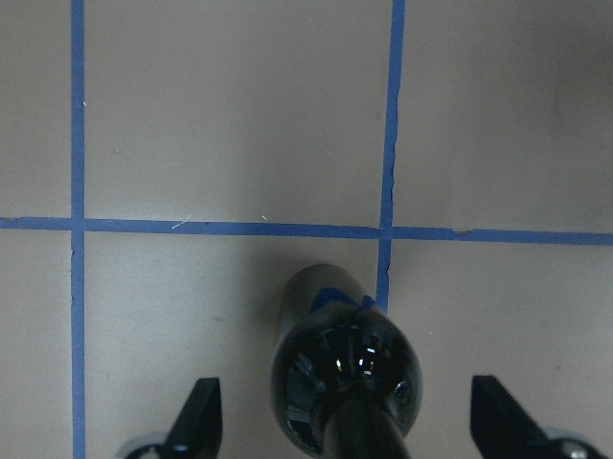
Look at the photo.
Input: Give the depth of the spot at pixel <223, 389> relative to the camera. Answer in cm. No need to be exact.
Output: ~36 cm
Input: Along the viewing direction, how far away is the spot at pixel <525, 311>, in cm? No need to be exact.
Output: ~37 cm
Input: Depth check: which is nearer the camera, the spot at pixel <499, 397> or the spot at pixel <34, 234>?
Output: The spot at pixel <499, 397>
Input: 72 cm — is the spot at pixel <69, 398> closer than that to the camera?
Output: Yes
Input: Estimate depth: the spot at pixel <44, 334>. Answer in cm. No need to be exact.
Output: ~35 cm
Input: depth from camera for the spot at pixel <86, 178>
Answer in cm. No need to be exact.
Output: ~34 cm
